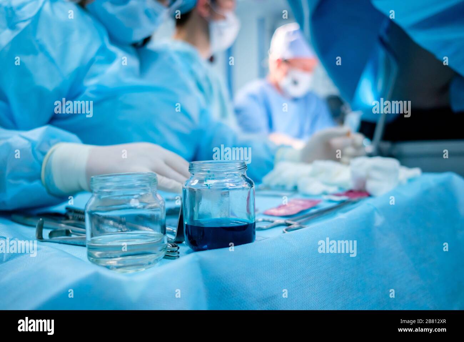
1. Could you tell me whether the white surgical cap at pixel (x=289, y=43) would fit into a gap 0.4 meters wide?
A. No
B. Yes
B. Yes
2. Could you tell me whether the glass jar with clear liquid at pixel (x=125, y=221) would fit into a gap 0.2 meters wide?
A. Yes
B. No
A. Yes
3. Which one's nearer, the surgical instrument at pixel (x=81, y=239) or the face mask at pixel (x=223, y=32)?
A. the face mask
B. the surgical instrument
B. the surgical instrument
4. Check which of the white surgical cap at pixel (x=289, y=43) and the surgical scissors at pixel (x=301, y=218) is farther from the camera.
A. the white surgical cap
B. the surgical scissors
A. the white surgical cap
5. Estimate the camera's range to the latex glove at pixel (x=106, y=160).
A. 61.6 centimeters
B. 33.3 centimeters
A. 61.6 centimeters
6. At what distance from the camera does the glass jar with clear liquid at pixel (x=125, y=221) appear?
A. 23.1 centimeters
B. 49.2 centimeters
B. 49.2 centimeters
